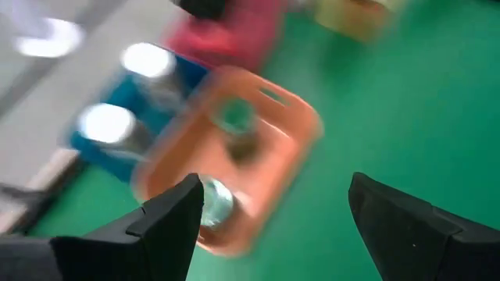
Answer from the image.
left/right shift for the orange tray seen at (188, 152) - 9.7 cm left
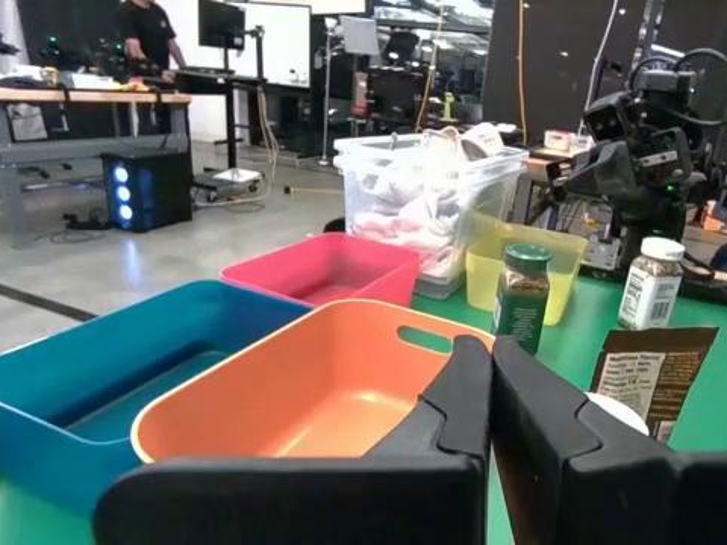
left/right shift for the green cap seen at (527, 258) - 7.2 cm right
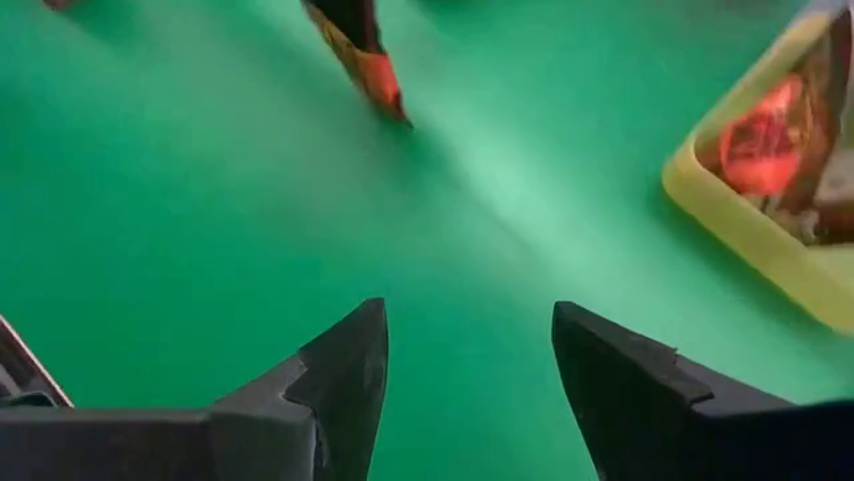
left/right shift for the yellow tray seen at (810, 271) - 22.3 cm right
